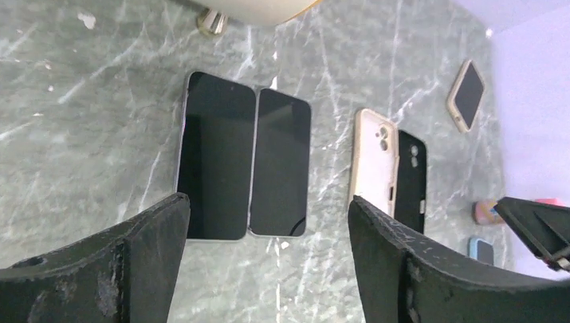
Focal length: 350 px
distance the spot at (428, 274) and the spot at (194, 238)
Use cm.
24.3 cm
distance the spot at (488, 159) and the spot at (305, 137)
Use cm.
49.5 cm
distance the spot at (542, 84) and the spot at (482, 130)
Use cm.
19.0 cm
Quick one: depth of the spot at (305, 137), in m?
0.372 m
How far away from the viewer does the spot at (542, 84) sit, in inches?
28.8 in
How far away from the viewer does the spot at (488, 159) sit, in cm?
68.4 cm
